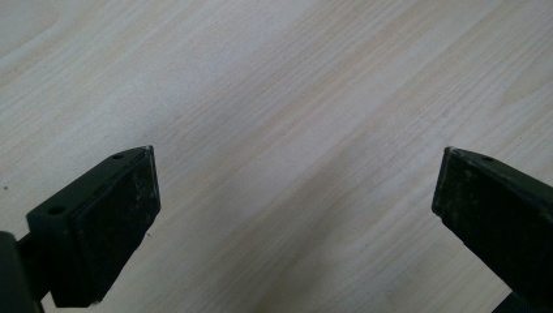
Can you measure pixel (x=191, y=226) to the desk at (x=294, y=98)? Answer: About 7.5 cm.
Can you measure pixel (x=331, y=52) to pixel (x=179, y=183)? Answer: About 9.5 cm.
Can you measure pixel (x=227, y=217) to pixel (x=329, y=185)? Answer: About 4.9 cm.
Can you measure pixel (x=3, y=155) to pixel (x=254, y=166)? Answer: About 10.9 cm.
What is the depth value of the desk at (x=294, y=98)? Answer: It's 13.5 cm away.
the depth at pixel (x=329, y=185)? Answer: 13.3 cm or so.
